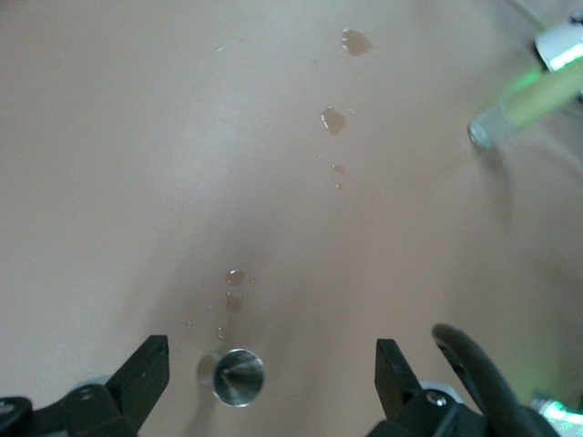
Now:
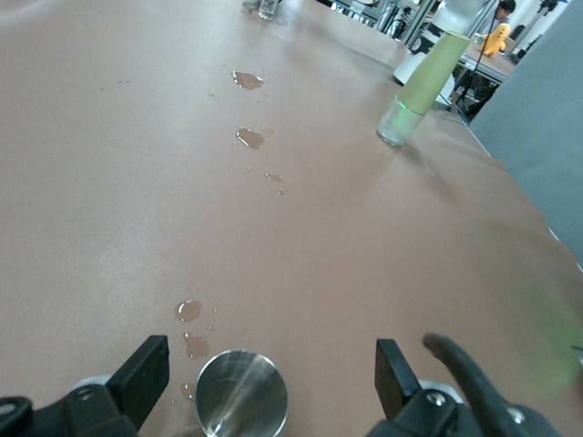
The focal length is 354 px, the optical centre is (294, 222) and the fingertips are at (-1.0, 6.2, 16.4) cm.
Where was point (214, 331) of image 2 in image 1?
[249, 297]
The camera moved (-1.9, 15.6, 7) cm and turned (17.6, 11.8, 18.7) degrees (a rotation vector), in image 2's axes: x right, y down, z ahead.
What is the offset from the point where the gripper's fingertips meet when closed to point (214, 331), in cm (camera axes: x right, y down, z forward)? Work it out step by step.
Same point in image 1: (249, 297)
Lens distortion: small
Corrected for the turn = (249, 297) rotated by (-17.6, -11.8, -18.7) degrees = (213, 454)
Shift in y = 454 - 331 = 123 px
Pixels from centre = 454 - 222 = 232 px
Depth = (focal length * move down - pixels from centre * move ahead) / shift = (354 * 15.6 - 232 * 7) / 123 = (5522.4 - 1624) / 123 = 3898.4 / 123 = 31.7 cm
Right of the camera = (x - centre x) * depth / focal length = (214 - 294) * 31.7 / 354 = -7.2 cm
Down from the camera = (y - centre y) * depth / focal length = (331 - 222) * 31.7 / 354 = 9.8 cm
From the fingertips = (right, down, depth) - fingertips = (-7.2, 9.8, 31.7) - (-1.0, 6.2, 16.4) = (-6.2, 3.6, 15.3) cm
Between the fingers? no
